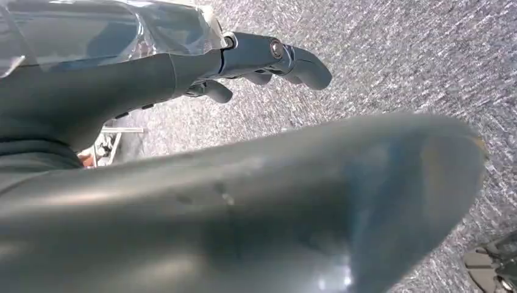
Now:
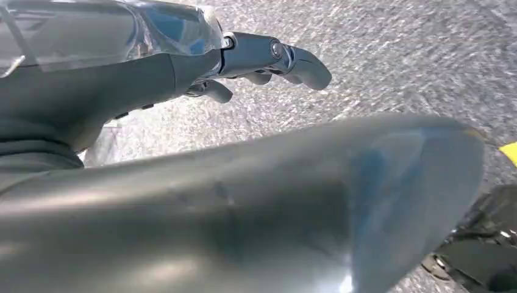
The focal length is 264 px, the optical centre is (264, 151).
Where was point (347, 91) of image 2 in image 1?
[426, 83]
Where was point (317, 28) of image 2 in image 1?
[382, 10]
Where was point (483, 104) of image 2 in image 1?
out of view
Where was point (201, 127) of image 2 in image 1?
[235, 130]
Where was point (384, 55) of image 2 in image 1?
[483, 33]
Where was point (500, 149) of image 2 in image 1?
out of view
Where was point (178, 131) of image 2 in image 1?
[210, 134]
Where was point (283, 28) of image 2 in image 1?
[336, 13]
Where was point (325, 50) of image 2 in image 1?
[393, 35]
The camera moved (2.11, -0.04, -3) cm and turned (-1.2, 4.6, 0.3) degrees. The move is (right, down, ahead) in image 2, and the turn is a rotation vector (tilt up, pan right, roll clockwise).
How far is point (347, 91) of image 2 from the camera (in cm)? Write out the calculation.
In image 1: (426, 83)
Lens distortion: small
With the camera's turn undone = (426, 83) rotated by (1.2, -4.6, -0.3) degrees = (399, 79)
Parallax in x = 399 - 347 = 52 px
Pixels from centre = 399 - 264 = 135 px
Depth = (focal length * move right - pixels from centre * move ahead) / parallax = (264 * 2.11 - 135 * (-3)) / 52 = (557.04 - (-405)) / 52 = 962.04 / 52 = 18.5 cm
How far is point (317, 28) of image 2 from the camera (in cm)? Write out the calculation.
In image 1: (382, 10)
Lens distortion: small
With the camera's turn undone = (382, 10) rotated by (1.2, -4.6, -0.3) degrees = (358, 7)
Parallax in x = 358 - 317 = 41 px
Pixels from centre = 358 - 264 = 94 px
Depth = (focal length * move right - pixels from centre * move ahead) / parallax = (264 * 2.11 - 94 * (-3)) / 41 = (557.04 - (-282)) / 41 = 839.04 / 41 = 20.5 cm
